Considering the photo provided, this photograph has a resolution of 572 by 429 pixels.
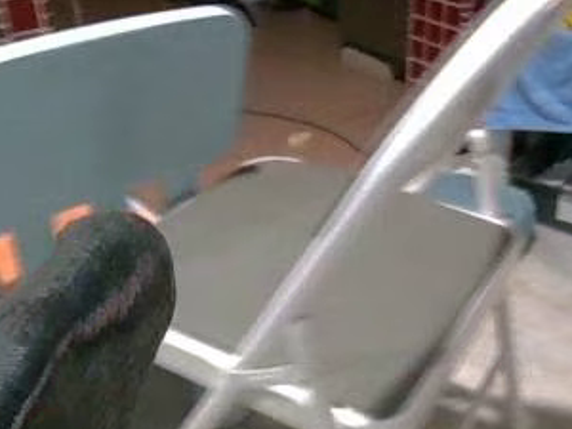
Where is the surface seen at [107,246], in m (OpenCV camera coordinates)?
(-0.021, 0.004, 0.091)

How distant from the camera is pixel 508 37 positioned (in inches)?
18.05

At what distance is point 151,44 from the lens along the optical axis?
0.814 m

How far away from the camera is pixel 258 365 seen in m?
0.639

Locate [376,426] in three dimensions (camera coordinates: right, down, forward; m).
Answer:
(0.076, 0.179, 0.637)

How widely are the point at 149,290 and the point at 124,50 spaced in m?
0.737

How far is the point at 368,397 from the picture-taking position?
2.122 feet

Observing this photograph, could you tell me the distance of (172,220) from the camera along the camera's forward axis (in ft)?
2.897

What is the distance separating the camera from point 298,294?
0.565 metres

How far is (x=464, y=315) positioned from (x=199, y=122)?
0.373m

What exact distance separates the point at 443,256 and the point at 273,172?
10.25 inches

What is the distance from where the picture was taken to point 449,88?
0.458 m

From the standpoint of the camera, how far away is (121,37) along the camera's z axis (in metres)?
0.789

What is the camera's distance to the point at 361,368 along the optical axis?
66.7 centimetres

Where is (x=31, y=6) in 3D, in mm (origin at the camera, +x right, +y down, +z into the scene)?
(-329, -268, 1025)
